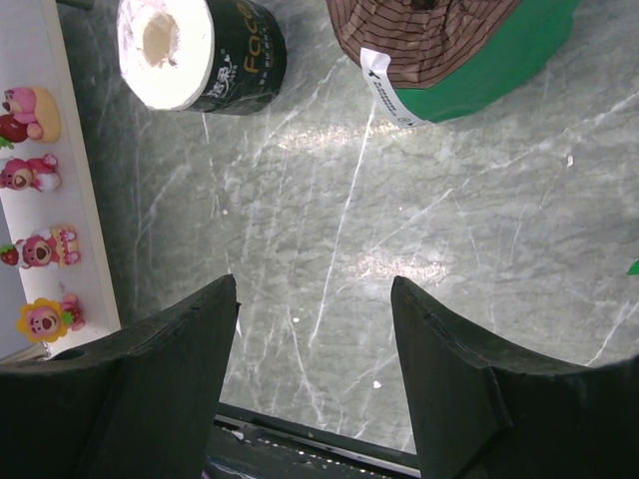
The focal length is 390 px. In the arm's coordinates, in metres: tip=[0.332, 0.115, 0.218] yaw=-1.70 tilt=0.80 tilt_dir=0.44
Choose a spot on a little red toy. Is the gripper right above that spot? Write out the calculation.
Little red toy: at (52, 246)
Going straight down, the gripper lands at: (445, 209)
Error right in the picture ≈ -0.428 m
Error up in the picture ≈ -0.062 m
Picture right, in the arm's axes = (cos(yaw), sin(yaw)) = (cos(-1.70), sin(-1.70)) = (-0.129, -0.992)
Picture up, in the arm's axes = (-sin(yaw), cos(yaw)) = (0.992, -0.129)
Move = error right · picture right + error up · picture up = -0.428 · (-0.129, -0.992) + (-0.062) · (0.992, -0.129) = (-0.006, 0.433) m
Goal = tip + move = (0.332, 0.115) + (-0.006, 0.433) = (0.326, 0.548) m
Distance to move = √((-0.006)² + 0.433²) = 0.433 m
Lined up (within 0.02 m)? 0.433 ≥ 0.02, so no
